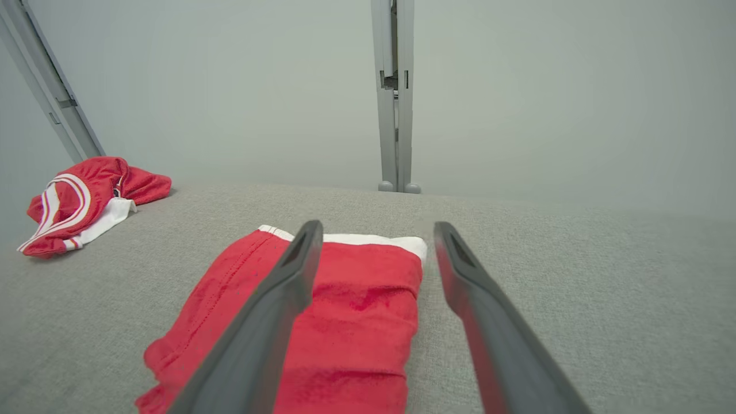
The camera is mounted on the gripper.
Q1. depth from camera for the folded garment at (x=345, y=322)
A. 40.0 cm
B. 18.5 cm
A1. B.

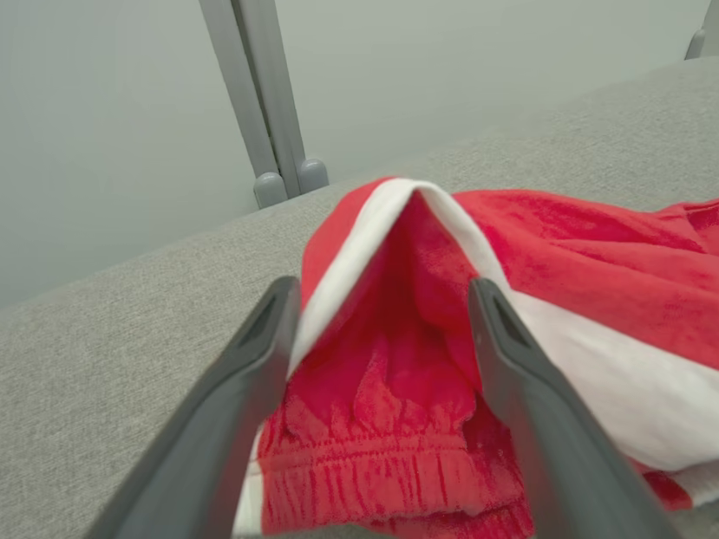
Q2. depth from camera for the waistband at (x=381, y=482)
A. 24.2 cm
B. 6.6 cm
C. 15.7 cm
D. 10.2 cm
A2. D.

